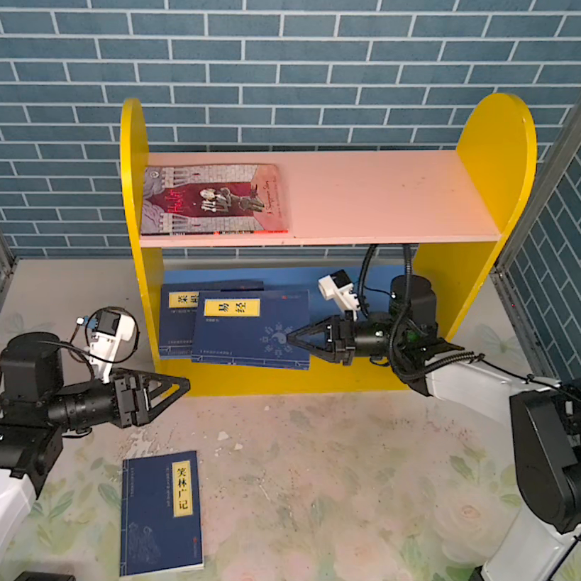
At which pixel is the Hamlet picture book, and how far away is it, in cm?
(194, 199), 73.8 cm
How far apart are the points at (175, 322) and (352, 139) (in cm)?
51.0
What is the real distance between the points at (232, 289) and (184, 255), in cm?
38.2
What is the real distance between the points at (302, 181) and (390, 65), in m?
0.333
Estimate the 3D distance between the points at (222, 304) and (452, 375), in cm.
37.5
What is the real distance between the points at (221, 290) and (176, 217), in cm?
25.6
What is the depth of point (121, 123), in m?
0.645
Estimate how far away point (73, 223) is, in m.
1.201
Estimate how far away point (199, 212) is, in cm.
72.4
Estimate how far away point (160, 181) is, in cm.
75.7
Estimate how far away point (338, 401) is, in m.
1.003
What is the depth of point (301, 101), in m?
0.984
